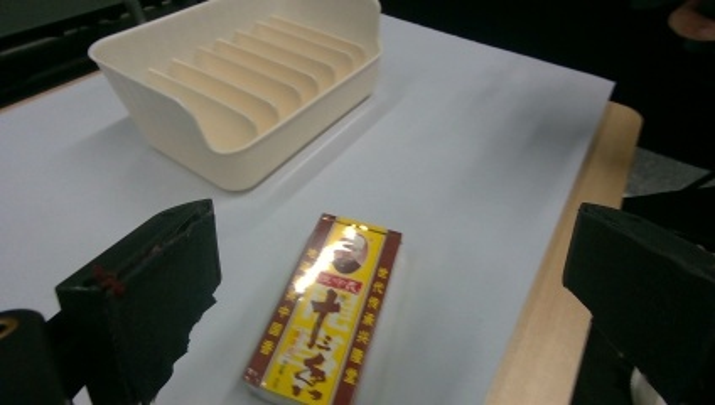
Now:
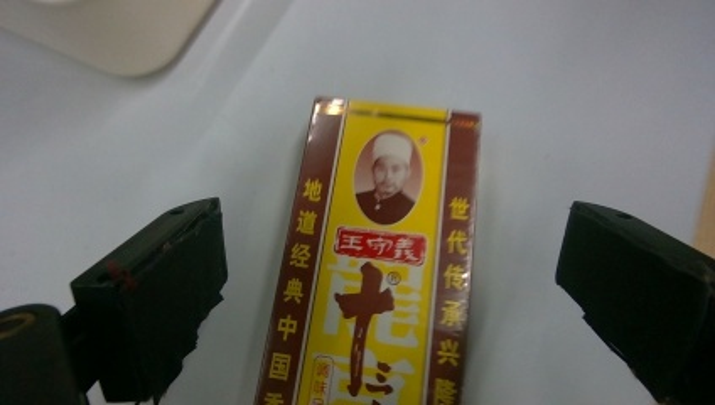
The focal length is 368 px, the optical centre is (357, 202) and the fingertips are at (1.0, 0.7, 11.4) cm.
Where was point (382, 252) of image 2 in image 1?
[339, 285]
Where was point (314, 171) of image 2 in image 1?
[314, 245]
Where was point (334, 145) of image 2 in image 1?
[326, 235]
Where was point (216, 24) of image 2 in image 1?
[280, 174]
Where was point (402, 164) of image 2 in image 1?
[358, 248]
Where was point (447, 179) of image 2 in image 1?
[379, 259]
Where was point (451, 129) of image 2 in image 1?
[386, 237]
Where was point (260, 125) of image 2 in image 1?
[290, 226]
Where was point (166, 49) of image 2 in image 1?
[251, 180]
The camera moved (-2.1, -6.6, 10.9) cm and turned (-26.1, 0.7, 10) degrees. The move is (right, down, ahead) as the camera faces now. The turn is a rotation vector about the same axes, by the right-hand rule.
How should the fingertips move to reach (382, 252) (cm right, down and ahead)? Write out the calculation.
Match in image 1: (339, 285)
Lens distortion: small
Corrected for the turn = (339, 285) rotated by (26.1, -0.7, -10) degrees = (334, 118)
Parallax in y = 118 - 252 = -134 px
Pixels from centre = 118 - 202 = -84 px
Depth = (focal length * move down - pixels from centre * move ahead) / parallax = (368 * (-6.6) - (-84) * 10.9) / (-134) = (-2428.8 - (-915.6)) / (-134) = -1513.2 / (-134) = 11.3 cm
Right of the camera = (x - centre x) * depth / focal length = (382 - 357) * 11.3 / 368 = 0.8 cm
Down from the camera = (y - centre y) * depth / focal length = (252 - 202) * 11.3 / 368 = 1.5 cm
From the fingertips = (right, down, depth) - fingertips = (0.8, 1.5, 11.3) - (1.0, 0.7, 11.4) = (-0.2, 0.8, -0.1) cm
Between the fingers? yes
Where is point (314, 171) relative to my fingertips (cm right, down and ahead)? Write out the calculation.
Match in image 1: (314, 245)
Lens distortion: small
Corrected for the turn = (314, 245) rotated by (26.1, -0.7, -10) degrees = (300, 81)
Parallax in y = 81 - 171 = -90 px
Pixels from centre = 81 - 202 = -121 px
Depth = (focal length * move down - pixels from centre * move ahead) / parallax = (368 * (-6.6) - (-121) * 10.9) / (-90) = (-2428.8 - (-1318.9)) / (-90) = -1109.9 / (-90) = 12.3 cm
Right of the camera = (x - centre x) * depth / focal length = (314 - 357) * 12.3 / 368 = -1.4 cm
Down from the camera = (y - centre y) * depth / focal length = (171 - 202) * 12.3 / 368 = -1.0 cm
From the fingertips = (right, down, depth) - fingertips = (-1.4, -1.0, 12.3) - (1.0, 0.7, 11.4) = (-2.4, -1.7, 0.9) cm
Between the fingers? maybe
